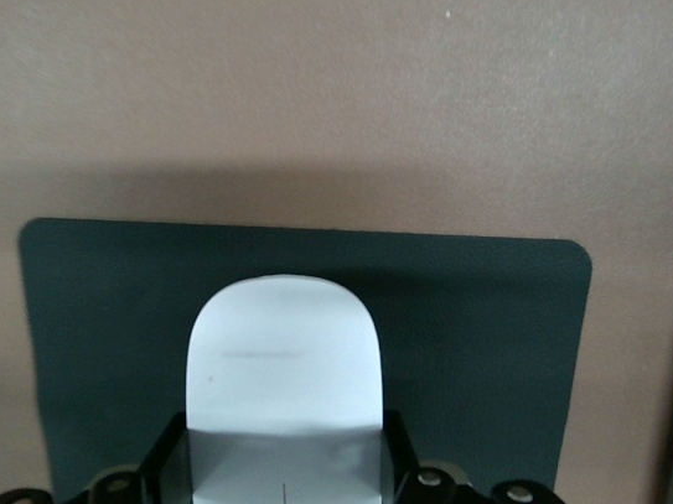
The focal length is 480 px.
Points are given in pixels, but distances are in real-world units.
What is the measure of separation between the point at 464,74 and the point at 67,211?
0.467ft

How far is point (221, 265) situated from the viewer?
0.17 meters

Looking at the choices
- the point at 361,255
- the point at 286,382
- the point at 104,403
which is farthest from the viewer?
the point at 104,403

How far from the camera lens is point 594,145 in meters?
0.15

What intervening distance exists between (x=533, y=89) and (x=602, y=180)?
3.7 cm

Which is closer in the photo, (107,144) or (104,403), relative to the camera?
(107,144)

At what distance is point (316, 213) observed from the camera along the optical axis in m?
0.16

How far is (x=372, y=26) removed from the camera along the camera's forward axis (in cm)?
14.7

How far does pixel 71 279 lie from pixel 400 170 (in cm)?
12.6

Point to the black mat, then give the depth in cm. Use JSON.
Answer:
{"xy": [78, 321], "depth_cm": 17.8}

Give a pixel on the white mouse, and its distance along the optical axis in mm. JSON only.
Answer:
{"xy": [284, 370], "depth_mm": 142}

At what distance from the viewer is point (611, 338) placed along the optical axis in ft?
0.55

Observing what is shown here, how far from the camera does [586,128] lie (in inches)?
5.95

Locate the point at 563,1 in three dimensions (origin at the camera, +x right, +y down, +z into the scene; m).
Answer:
(0.067, -0.074, 0.143)

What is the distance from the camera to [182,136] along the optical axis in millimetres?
158

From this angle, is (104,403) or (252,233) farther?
(104,403)

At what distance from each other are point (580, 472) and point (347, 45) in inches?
6.85

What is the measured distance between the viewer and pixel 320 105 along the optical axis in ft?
0.50

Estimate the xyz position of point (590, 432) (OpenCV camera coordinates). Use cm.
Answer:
(9.3, 6.6, 17.7)
